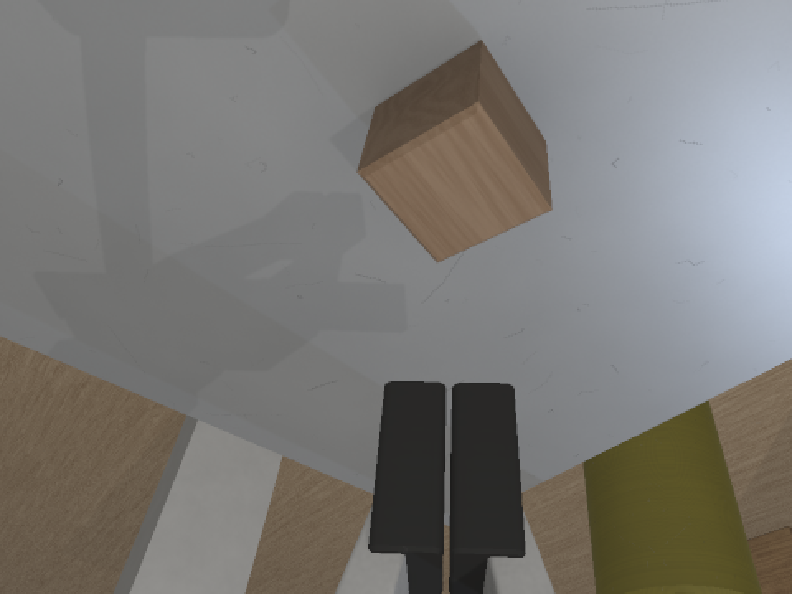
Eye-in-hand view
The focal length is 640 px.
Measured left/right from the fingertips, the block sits 1mm right.
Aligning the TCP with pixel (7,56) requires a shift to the left.
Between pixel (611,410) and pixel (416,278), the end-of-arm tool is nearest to pixel (416,278).
